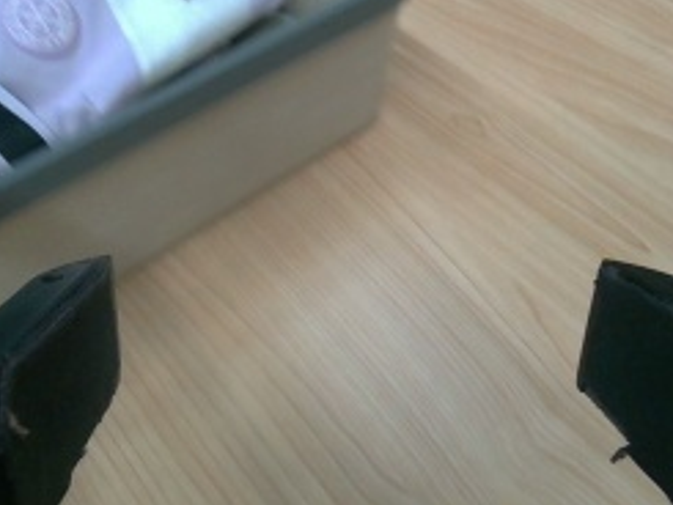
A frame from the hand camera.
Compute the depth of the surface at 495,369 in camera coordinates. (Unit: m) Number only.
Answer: 0.238
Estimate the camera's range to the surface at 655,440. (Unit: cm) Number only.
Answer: 8.3
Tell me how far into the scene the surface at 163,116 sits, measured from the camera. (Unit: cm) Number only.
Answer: 19.7
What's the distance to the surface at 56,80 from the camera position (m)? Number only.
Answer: 0.237
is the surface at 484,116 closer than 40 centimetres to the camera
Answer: Yes.
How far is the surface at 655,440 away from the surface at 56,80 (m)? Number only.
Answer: 0.240
